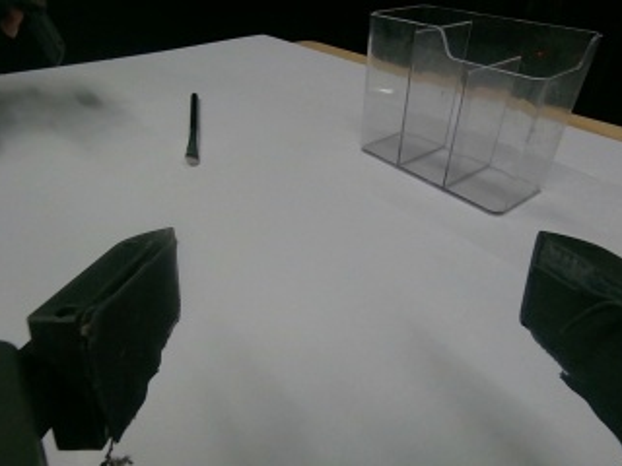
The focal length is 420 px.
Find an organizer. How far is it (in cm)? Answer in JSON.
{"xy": [477, 74], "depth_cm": 23.9}
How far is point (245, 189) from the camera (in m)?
0.294
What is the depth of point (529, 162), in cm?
25.5
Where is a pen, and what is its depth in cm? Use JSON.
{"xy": [193, 152], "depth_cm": 33.0}
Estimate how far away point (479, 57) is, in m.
0.298
